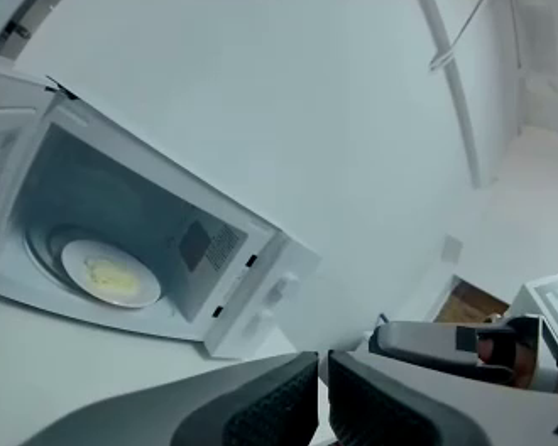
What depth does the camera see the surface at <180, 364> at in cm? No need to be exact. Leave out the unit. 37
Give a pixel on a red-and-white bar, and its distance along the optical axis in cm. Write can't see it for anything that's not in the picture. can't see it
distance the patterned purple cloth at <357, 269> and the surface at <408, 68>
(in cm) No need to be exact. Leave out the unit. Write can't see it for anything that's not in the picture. can't see it
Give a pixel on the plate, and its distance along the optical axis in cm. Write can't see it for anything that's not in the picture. <110, 276>, 35 cm
